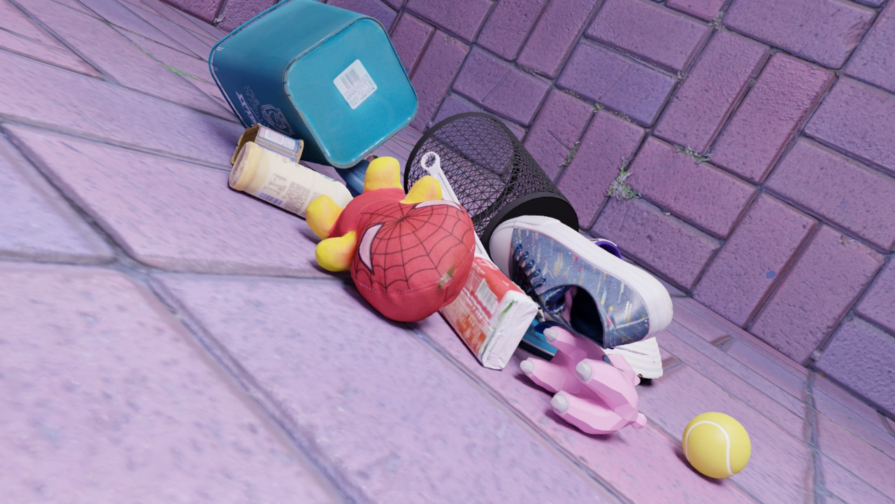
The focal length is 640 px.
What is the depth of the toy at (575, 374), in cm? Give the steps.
Edges: (524, 359), (641, 428)
Physical span across the line of sight ~ 13.6 cm
Span in pixels = sqrt((641 - 524)**2 + (428 - 359)**2) = 136 px
Depth = focal length * physical span / span in pixels = 640 * 13.6 / 136 = 64.0 cm
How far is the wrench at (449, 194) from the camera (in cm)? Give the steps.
Edges: (426, 152), (478, 257)
Physical span across the line of sight ~ 16.6 cm
Span in pixels = sqrt((478 - 426)**2 + (257 - 152)**2) = 117 px
Depth = focal length * physical span / span in pixels = 640 * 16.6 / 117 = 90.8 cm
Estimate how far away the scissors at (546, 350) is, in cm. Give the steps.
Edges: (529, 325), (647, 353)
Physical span across the line of sight ~ 13.1 cm
Span in pixels = sqrt((647 - 529)**2 + (353 - 325)**2) = 121 px
Depth = focal length * physical span / span in pixels = 640 * 13.1 / 121 = 69.3 cm
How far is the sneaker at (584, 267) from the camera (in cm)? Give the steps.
Edges: (494, 229), (664, 330)
Physical span across the line of sight ~ 20.0 cm
Span in pixels = sqrt((664 - 494)**2 + (330 - 229)**2) = 198 px
Depth = focal length * physical span / span in pixels = 640 * 20.0 / 198 = 64.6 cm
